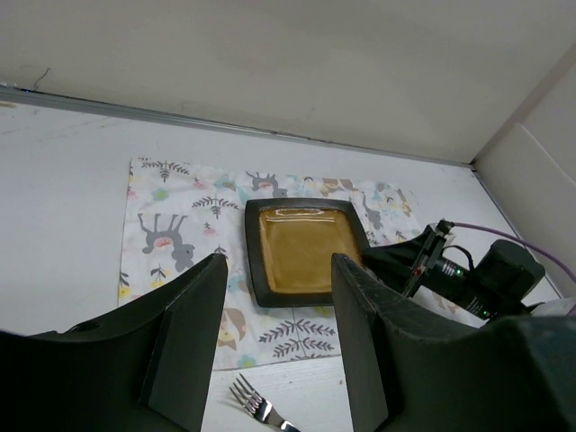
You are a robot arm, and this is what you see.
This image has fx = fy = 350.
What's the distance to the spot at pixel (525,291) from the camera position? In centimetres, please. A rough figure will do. Estimated at 46 centimetres.
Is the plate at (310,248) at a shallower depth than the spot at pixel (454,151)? yes
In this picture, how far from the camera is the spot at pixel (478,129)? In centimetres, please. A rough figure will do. Somewhere near 91 centimetres.
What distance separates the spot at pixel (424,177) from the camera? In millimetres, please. Somewhere near 846 millimetres.
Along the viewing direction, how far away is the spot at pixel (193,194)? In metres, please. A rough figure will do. 0.57 metres.
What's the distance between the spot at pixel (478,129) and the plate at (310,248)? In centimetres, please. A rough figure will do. Looks like 63 centimetres.
